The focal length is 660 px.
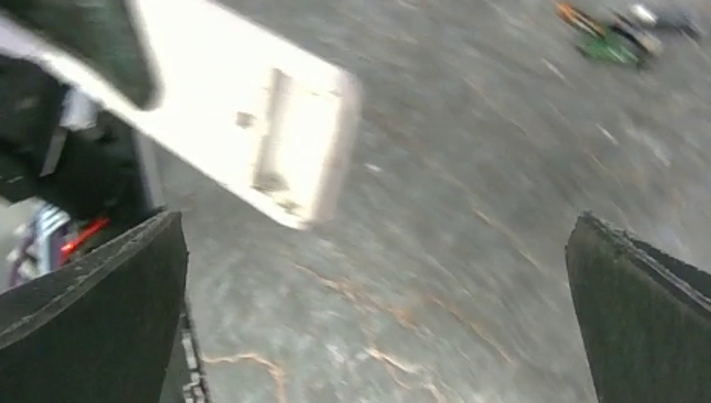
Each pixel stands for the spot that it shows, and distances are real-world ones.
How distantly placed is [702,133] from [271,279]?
27.2 cm

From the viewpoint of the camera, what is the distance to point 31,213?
0.61 metres

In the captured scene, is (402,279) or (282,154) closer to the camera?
(282,154)

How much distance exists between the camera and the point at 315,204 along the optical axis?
0.668 feet

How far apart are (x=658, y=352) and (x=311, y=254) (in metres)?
0.34

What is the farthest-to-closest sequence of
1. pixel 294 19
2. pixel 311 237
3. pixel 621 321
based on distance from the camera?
pixel 294 19, pixel 311 237, pixel 621 321

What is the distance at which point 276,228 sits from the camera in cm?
45.6

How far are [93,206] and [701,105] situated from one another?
1.424 feet

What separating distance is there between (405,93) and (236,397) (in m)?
0.23

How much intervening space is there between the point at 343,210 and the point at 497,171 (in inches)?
4.14

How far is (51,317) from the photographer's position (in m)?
0.09

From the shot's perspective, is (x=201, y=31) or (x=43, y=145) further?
(x=43, y=145)

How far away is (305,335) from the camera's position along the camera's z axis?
15.95 inches

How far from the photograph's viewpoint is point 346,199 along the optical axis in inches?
17.18

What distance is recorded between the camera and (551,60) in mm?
403

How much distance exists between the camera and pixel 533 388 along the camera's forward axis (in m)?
0.32

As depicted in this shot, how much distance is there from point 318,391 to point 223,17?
247 mm

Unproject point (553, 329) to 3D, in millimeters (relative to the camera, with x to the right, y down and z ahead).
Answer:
(99, 64, 331)

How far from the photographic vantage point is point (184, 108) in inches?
8.57

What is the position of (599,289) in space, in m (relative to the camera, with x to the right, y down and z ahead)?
(0.047, 0.017, 0.127)

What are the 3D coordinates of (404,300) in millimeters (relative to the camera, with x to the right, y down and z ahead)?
(28, 56, 382)

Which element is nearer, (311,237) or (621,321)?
(621,321)

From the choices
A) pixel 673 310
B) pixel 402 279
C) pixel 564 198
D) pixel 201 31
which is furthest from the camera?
pixel 402 279
